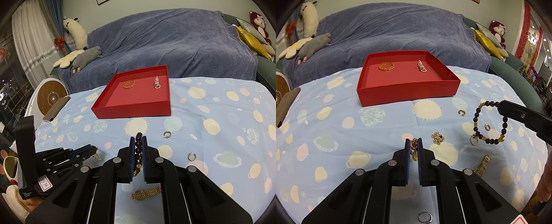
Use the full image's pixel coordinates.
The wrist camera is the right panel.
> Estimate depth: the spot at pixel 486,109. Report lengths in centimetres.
Approx. 26.3 cm.
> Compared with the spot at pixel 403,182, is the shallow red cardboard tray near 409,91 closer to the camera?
No.
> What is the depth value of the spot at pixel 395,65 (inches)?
Approx. 14.5 in.
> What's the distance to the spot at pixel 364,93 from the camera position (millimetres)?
Approx. 196 mm.
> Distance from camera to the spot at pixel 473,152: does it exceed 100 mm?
Yes.
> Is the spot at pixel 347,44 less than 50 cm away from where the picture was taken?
No.
